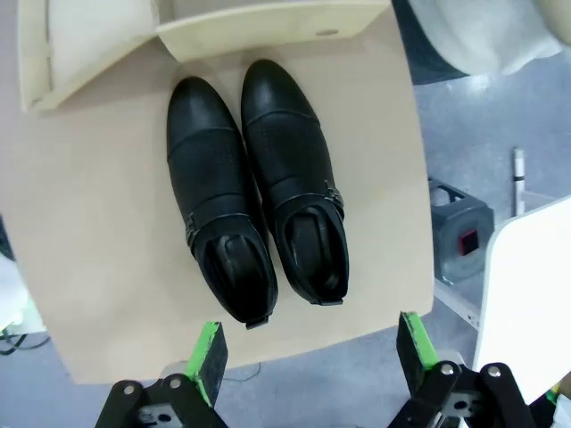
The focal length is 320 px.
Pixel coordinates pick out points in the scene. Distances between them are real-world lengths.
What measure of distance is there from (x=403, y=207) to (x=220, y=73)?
0.939ft

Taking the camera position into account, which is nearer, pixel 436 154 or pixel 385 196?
pixel 385 196

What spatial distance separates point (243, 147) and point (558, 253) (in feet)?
1.995

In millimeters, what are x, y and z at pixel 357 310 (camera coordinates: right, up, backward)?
(102, -127, -439)

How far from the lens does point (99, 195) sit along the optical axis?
358mm

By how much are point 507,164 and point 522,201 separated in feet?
0.776

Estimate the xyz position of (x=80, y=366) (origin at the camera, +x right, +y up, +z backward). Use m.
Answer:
(-0.327, -0.234, -0.409)

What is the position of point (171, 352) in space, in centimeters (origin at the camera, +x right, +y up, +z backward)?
(-16.1, -18.8, -41.8)

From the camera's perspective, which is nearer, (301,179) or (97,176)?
(301,179)

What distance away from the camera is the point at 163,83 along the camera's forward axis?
13.30 inches

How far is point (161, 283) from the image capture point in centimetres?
39.4

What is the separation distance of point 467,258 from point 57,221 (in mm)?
1151

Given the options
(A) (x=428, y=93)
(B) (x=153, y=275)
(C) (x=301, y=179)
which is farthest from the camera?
(A) (x=428, y=93)

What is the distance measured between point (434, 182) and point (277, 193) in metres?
1.218

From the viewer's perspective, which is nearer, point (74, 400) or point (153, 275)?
point (153, 275)

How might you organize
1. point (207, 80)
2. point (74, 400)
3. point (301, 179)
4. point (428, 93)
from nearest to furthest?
point (301, 179) → point (207, 80) → point (428, 93) → point (74, 400)

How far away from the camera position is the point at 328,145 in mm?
380

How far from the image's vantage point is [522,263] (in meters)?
0.453

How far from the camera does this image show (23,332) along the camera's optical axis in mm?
486

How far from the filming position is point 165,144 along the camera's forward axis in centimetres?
35.5

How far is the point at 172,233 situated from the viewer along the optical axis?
1.251 feet

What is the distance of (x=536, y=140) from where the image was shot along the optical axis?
1.387 meters

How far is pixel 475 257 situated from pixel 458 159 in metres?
0.555
